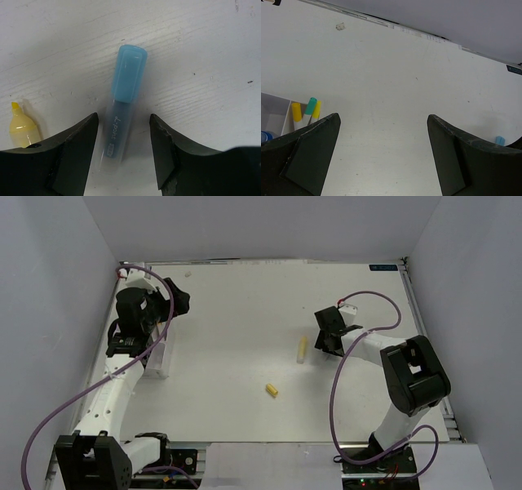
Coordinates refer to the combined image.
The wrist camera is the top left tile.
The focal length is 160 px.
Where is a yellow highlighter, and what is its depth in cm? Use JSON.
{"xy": [21, 129], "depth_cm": 14.1}
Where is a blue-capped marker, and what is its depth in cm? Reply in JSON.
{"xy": [122, 98], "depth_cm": 13.0}
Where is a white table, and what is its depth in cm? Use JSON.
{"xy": [204, 61], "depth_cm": 13.9}
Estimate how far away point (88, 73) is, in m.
0.141
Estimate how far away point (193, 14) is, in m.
0.131
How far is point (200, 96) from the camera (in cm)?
14.5
